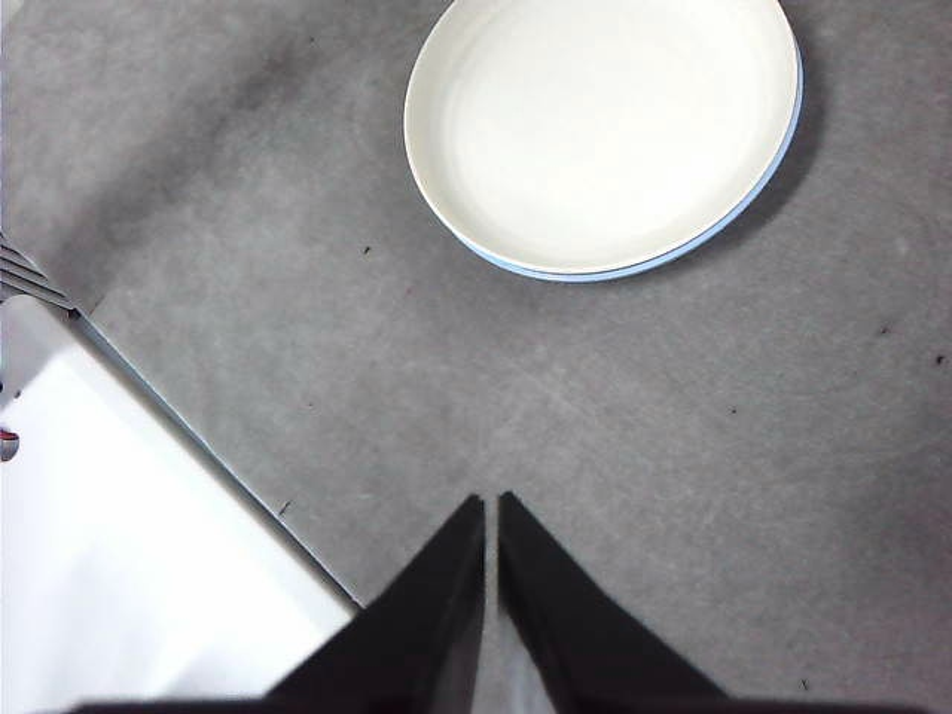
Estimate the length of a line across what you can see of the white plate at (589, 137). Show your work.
Real size ~ 19.7 cm
Edge pixels: (406, 140), (789, 140)
Apparent size = 789 - 406 = 383 px
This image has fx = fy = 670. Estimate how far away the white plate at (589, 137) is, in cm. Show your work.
Depth = focal length * real size / apparent size = 670 * 19.7 / 383 = 34.5 cm
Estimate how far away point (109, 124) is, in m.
0.523
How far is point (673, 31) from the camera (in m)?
0.368
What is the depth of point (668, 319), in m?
0.333
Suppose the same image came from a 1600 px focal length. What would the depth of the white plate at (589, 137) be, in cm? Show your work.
Depth = focal length * real size / apparent size = 1600 * 19.7 / 383 = 82.3 cm
